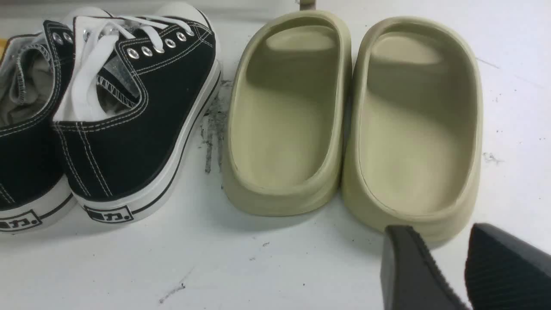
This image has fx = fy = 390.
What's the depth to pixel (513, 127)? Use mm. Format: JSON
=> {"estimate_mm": 334}
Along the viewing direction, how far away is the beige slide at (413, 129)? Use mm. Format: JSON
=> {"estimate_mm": 305}
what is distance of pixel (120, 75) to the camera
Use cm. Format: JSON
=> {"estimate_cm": 27}
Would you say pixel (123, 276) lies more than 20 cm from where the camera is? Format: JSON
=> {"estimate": true}
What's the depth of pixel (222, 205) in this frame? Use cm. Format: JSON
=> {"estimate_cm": 29}
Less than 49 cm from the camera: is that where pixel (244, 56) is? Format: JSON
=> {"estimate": true}
